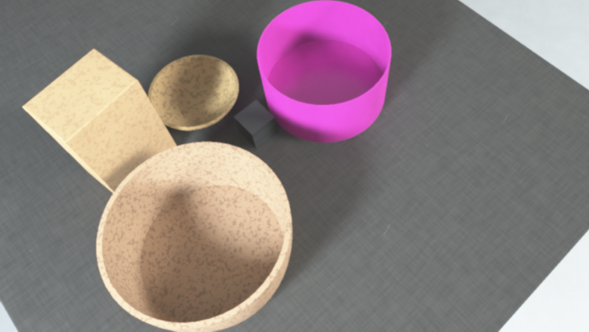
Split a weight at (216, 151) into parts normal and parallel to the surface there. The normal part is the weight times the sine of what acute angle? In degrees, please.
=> ~2°
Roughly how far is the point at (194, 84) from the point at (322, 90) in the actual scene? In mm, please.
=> ~132 mm
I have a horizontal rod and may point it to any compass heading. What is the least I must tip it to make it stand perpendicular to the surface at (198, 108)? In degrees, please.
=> ~90°
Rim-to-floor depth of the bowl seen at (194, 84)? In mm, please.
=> ~21 mm
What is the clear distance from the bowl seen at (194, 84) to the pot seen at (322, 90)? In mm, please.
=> ~24 mm
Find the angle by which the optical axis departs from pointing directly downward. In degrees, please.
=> ~27°
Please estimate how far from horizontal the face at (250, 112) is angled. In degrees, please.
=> ~0°
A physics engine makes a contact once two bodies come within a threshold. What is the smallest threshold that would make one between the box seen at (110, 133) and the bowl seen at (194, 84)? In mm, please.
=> ~6 mm
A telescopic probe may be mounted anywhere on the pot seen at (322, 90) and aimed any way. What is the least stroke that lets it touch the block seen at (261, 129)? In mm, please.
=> ~6 mm
